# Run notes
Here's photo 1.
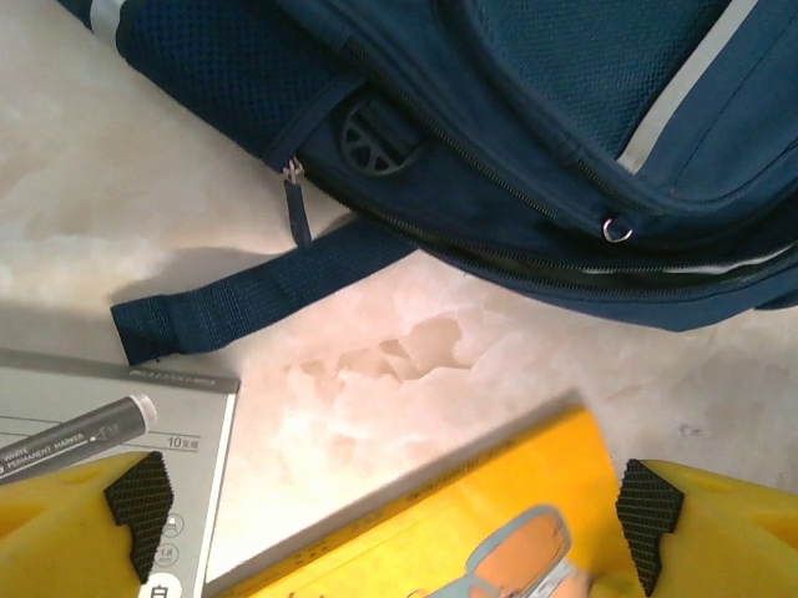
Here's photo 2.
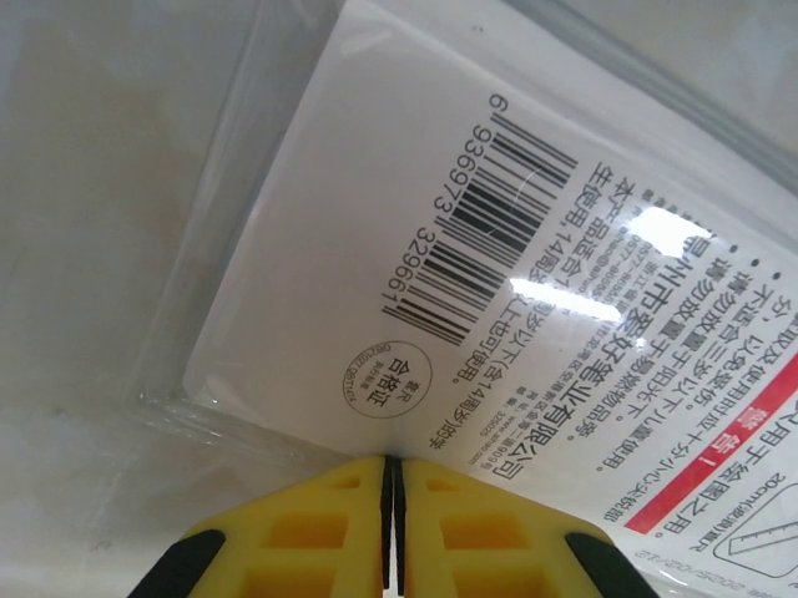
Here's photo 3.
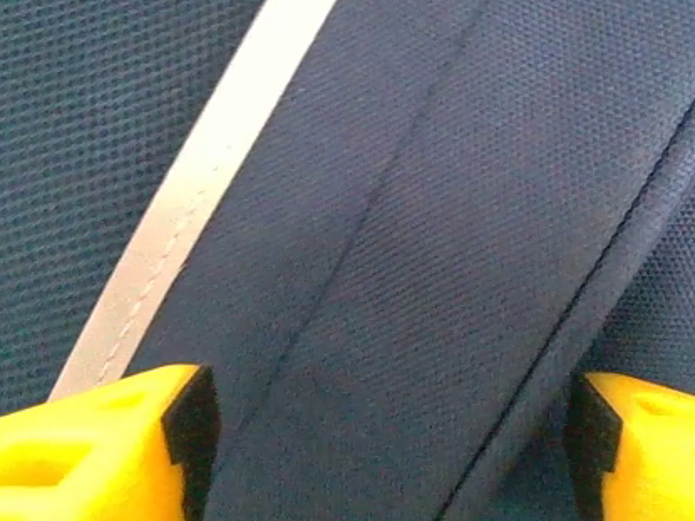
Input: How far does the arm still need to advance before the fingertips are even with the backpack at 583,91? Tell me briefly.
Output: About 2.3 centimetres along the axis.
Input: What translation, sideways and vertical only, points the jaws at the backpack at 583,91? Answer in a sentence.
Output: The offset is 2.8 centimetres right and 3.9 centimetres up.
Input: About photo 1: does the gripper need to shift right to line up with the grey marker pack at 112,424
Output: no
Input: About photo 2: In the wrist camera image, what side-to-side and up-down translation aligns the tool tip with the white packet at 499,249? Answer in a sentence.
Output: That's 1.7 centimetres right and 4.4 centimetres up.
